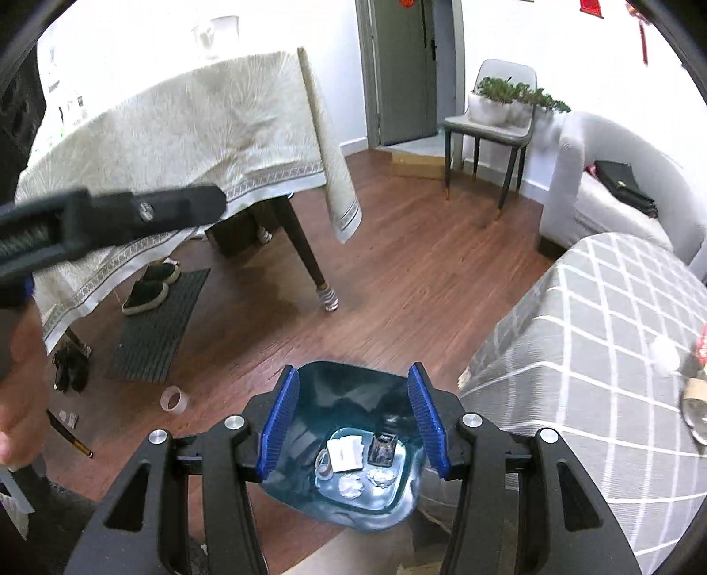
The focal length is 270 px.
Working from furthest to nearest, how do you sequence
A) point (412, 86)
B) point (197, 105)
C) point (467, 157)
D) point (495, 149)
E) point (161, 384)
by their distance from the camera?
point (412, 86)
point (467, 157)
point (495, 149)
point (161, 384)
point (197, 105)

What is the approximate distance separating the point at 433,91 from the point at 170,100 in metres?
2.742

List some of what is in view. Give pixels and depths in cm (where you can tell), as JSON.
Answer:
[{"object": "grey checked cloth", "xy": [597, 336]}, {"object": "small black box", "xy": [383, 448], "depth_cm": 52.0}, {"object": "bin", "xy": [354, 389], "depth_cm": 45.4}, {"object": "grey sofa", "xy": [597, 195]}, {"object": "dark ribbed mat", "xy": [155, 327], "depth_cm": 86.6}, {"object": "potted plant", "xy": [508, 100], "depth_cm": 80.3}]

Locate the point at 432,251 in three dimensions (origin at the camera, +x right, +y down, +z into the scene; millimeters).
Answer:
(310, -180, 1017)

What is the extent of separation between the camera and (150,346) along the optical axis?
0.803 meters

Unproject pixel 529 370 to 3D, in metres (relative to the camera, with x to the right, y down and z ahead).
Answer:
(0.094, 0.039, 0.119)

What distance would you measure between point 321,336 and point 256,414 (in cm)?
71.0

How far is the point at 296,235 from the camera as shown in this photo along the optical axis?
26.18 inches

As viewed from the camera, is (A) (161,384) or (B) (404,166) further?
(B) (404,166)

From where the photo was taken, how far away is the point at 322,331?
80.1 centimetres

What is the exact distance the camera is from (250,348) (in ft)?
2.546

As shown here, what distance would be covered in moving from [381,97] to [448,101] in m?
1.010

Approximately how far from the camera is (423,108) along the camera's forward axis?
6.961 ft

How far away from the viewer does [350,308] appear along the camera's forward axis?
853 mm

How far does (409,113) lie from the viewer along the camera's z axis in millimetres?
2066

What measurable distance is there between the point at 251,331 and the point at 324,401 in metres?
0.435

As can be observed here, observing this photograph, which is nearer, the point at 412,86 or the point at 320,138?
the point at 320,138

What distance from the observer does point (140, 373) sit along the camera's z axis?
28.40 inches
